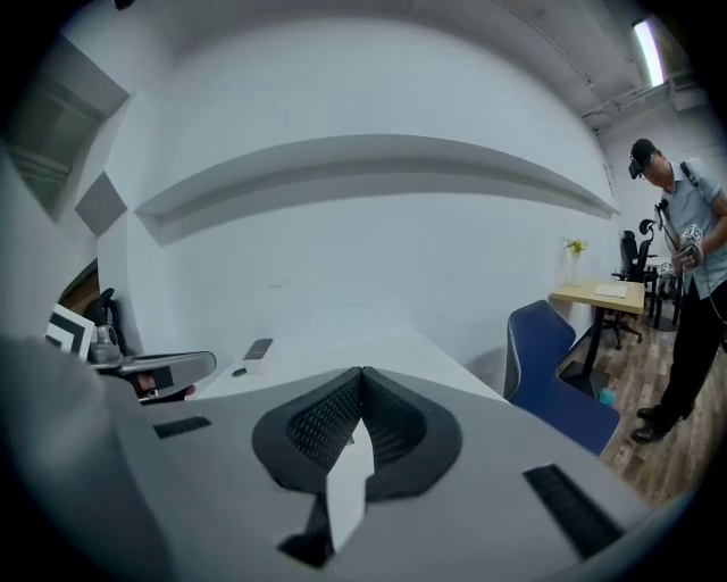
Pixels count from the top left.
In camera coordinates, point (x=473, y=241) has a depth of 69.4 centimeters.
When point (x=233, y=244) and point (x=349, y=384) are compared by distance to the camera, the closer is point (x=349, y=384).
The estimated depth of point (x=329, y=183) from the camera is 58.4 centimeters.
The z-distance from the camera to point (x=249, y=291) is 57.9 centimeters.
